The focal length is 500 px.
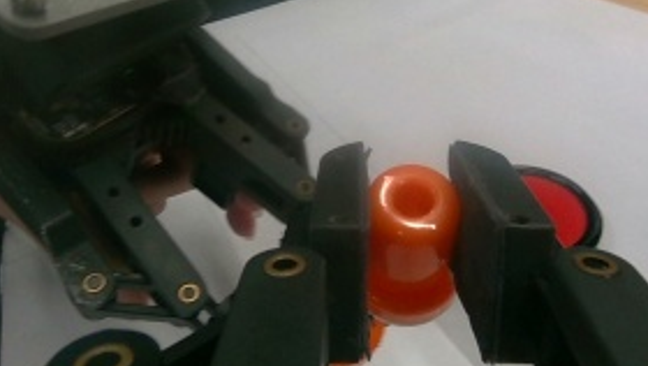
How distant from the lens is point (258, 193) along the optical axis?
0.165 m

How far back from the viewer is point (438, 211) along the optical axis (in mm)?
82

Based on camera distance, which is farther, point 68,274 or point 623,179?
point 623,179

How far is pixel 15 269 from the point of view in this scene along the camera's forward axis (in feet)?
0.914

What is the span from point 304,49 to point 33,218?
33.0cm

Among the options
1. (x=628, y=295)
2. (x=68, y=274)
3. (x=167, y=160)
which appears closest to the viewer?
(x=628, y=295)

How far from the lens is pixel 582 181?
260 millimetres

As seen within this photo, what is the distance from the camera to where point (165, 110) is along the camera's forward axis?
15.2 centimetres

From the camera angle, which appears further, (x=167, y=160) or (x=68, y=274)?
(x=167, y=160)

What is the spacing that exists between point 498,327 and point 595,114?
281 mm

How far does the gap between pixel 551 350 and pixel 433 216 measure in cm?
2.6

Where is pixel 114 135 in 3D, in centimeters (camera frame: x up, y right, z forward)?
(1.3, -5.8, 14.4)

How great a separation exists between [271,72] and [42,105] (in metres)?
0.285

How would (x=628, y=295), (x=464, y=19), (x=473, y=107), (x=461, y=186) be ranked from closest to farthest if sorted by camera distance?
(x=628, y=295)
(x=461, y=186)
(x=473, y=107)
(x=464, y=19)

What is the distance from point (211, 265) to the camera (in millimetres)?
259

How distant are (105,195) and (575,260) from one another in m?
0.115

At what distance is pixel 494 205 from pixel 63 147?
11.2 cm

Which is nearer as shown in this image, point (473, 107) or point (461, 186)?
point (461, 186)

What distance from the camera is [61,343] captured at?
0.778 feet

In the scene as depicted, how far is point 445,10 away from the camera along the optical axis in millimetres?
454

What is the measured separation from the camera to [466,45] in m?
0.398

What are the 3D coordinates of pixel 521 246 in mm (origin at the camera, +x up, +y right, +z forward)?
(-9, 28, 68)

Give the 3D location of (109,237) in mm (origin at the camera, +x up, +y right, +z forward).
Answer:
(-14, -56, 139)
